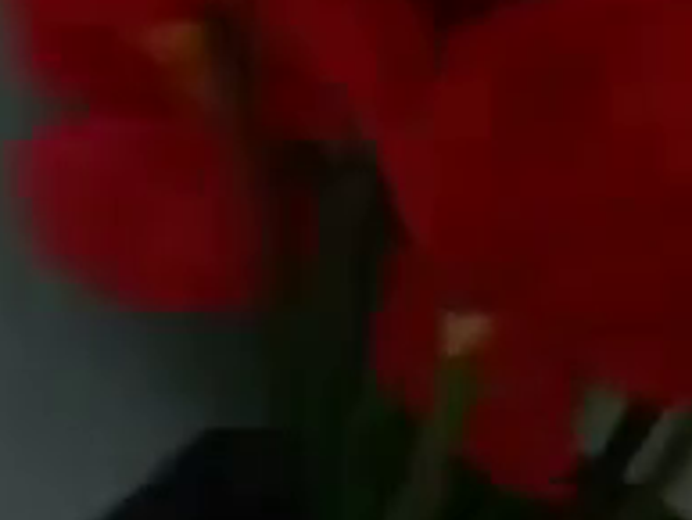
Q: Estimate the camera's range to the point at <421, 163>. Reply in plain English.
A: 3.0 inches, roughly.
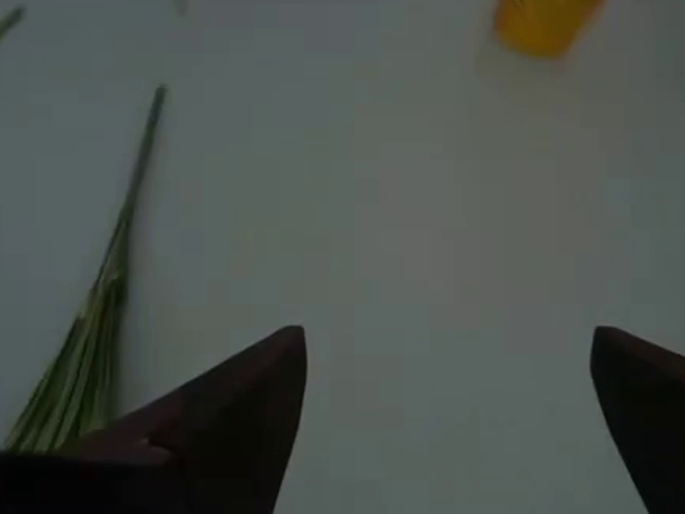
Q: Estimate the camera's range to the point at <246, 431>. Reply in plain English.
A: 3.1 inches, roughly.
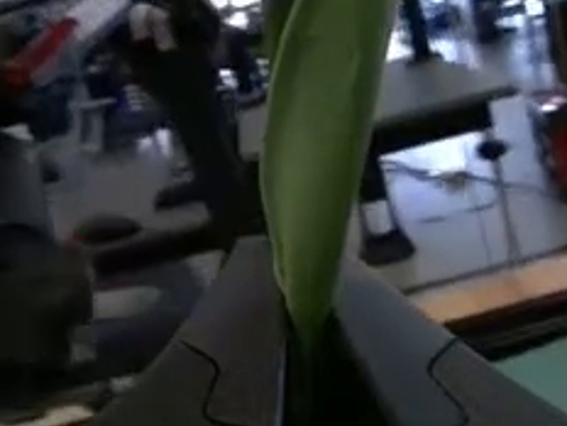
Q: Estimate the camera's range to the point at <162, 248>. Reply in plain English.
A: 51.0 inches, roughly.
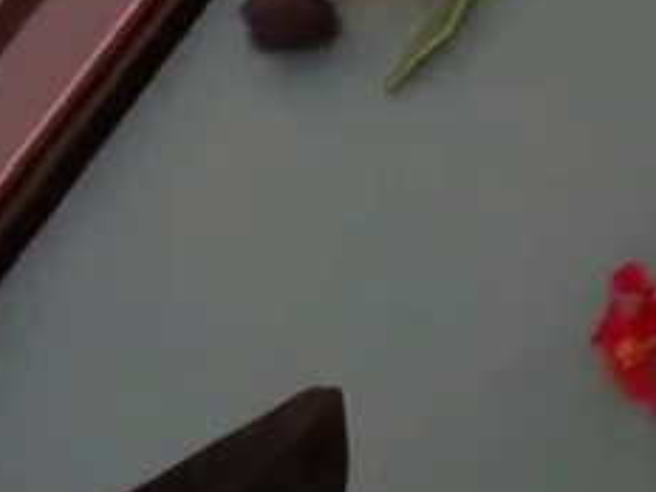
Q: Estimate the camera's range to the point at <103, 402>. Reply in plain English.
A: 18.1 inches, roughly.
